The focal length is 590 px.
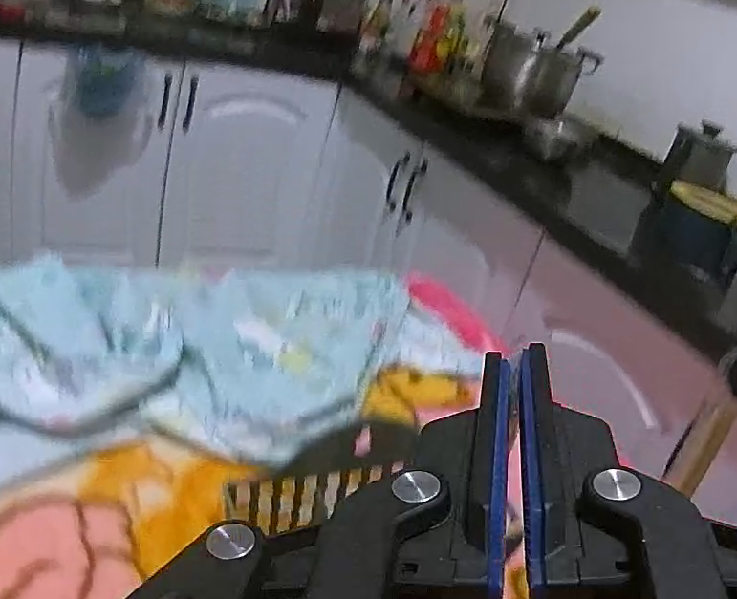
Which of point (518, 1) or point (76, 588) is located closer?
point (76, 588)

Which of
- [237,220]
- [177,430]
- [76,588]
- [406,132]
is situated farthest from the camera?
[237,220]

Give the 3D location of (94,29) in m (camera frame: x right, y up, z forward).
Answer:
(-0.658, 0.573, 1.137)

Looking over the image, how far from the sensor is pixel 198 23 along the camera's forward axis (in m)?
1.455

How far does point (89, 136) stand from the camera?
1264 mm

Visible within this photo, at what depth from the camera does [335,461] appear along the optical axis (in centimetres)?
35.3

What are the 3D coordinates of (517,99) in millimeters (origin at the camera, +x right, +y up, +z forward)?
(324, 446, 1229)

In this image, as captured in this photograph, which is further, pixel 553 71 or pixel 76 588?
pixel 553 71

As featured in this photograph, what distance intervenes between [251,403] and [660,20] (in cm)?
130.6

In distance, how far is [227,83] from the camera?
1.335m

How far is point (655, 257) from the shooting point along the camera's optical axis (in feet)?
2.337

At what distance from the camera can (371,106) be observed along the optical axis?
1323 mm

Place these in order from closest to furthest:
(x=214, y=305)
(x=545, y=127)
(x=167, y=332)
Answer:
(x=167, y=332), (x=214, y=305), (x=545, y=127)

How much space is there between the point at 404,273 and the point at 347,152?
1.331 feet

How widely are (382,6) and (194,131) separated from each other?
0.830 metres

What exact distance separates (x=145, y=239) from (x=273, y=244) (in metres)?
0.364

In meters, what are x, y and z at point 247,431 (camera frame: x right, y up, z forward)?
(-0.111, -0.117, 0.509)

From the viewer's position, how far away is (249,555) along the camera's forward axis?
0.237 feet

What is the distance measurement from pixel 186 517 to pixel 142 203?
1151mm

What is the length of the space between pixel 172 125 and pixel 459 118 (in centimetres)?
69.7

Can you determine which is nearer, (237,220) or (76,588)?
(76,588)

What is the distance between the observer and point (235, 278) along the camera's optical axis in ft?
2.459

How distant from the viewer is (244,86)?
1.356 m
